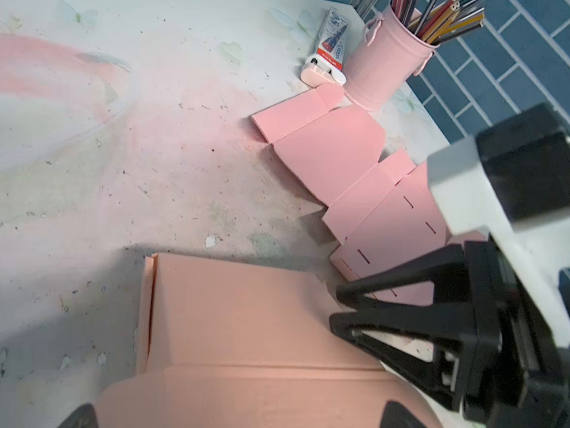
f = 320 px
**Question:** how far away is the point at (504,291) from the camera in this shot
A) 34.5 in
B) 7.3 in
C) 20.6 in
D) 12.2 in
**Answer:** B)

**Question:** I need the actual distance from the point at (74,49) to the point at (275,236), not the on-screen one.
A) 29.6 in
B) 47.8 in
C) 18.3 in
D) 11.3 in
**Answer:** D)

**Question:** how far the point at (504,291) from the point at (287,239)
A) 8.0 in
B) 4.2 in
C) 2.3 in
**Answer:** A)

